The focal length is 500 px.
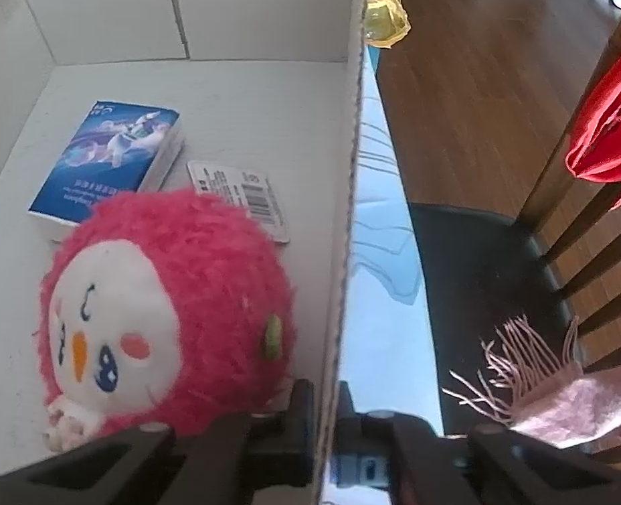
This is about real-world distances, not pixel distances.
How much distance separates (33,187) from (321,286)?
0.174m

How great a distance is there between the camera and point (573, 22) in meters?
1.564

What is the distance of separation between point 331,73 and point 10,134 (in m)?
0.202

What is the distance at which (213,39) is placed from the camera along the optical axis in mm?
280

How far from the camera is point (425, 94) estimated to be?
1332 millimetres

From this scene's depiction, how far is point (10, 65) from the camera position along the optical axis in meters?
0.250

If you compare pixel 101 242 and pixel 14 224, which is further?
pixel 14 224

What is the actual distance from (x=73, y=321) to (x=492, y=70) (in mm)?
1514

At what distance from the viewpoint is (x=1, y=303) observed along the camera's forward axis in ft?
0.714

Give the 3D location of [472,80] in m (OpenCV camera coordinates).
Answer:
(0.475, -0.513, 1.364)

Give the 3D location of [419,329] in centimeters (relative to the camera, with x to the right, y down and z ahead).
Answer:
(4.7, 3.4, 21.3)

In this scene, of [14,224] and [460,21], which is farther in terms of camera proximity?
[460,21]

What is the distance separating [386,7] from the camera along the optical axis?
3.484ft

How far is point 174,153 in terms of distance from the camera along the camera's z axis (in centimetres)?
24.6

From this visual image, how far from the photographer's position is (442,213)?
0.629m

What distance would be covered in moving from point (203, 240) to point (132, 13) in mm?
201

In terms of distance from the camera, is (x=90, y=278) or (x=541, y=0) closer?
(x=90, y=278)
